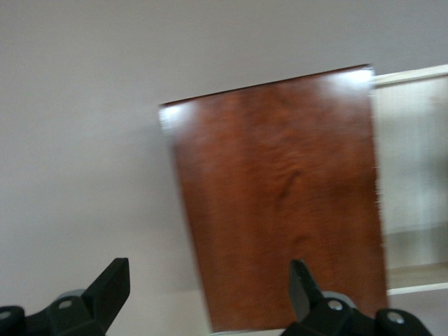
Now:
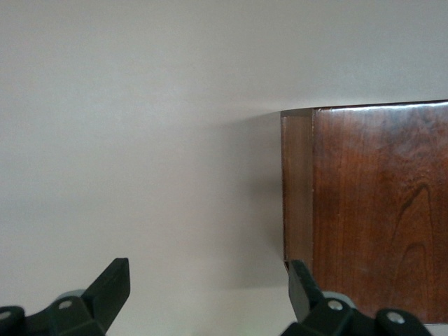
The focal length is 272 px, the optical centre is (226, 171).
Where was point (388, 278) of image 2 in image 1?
[279, 275]
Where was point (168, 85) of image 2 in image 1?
[84, 97]
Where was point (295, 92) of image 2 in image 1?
[206, 86]
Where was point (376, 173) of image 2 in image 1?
[240, 164]
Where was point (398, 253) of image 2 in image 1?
[285, 248]
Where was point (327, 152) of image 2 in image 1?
[184, 147]
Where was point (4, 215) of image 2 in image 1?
out of view
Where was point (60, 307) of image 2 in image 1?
on the gripper
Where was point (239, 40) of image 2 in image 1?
[142, 43]
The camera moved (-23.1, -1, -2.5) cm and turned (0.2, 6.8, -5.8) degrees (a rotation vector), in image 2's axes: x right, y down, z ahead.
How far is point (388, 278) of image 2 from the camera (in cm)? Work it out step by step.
In image 1: (279, 275)
Lens distortion: small
With the camera's turn undone = (279, 275) rotated by (-0.2, -6.8, 5.8) degrees = (236, 278)
Parallax in x = 236 − 388 = -152 px
Pixels from centre = 236 − 226 = 10 px
Depth = (focal length × move right − pixels from centre × move ahead) / parallax = (272 × (-23.1) − 10 × (-2.5)) / (-152) = (-6283.2 − (-25)) / (-152) = -6258.2 / (-152) = 41.2 cm
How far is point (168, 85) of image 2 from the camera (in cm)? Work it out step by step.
In image 1: (84, 97)
Lens distortion: small
With the camera's turn undone = (84, 97) rotated by (-0.2, -6.8, 5.8) degrees = (49, 76)
Parallax in x = 49 − 168 = -119 px
Pixels from centre = 49 − 226 = -177 px
Depth = (focal length × move right − pixels from centre × move ahead) / parallax = (272 × (-23.1) − (-177) × (-2.5)) / (-119) = (-6283.2 − 442.5) / (-119) = -6725.7 / (-119) = 56.5 cm
